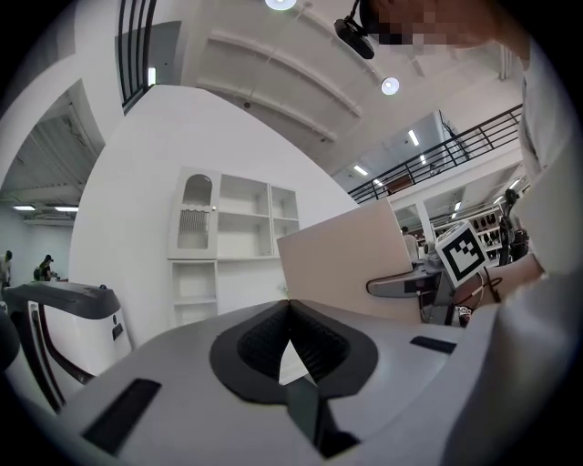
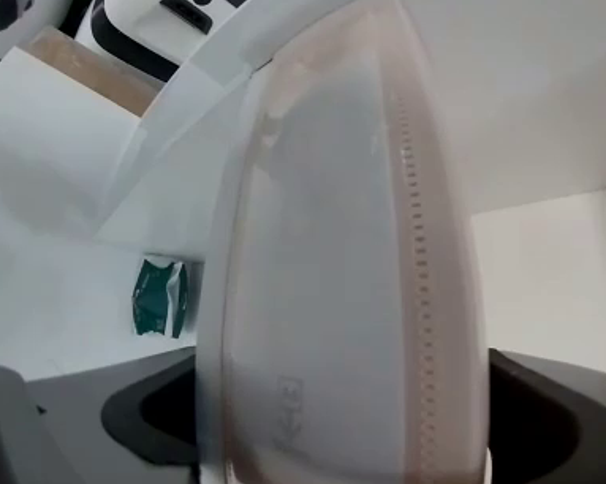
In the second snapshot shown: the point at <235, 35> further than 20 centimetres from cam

yes

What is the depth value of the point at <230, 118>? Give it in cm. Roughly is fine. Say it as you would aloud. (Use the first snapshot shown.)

one hundred twenty-nine centimetres

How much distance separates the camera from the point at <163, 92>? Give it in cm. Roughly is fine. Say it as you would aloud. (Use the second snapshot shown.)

thirty-eight centimetres

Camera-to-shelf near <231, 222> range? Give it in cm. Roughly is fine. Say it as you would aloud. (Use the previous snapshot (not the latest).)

one hundred centimetres

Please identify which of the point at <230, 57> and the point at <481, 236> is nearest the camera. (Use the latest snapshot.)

the point at <481, 236>

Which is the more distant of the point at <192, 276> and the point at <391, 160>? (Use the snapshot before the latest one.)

the point at <391, 160>

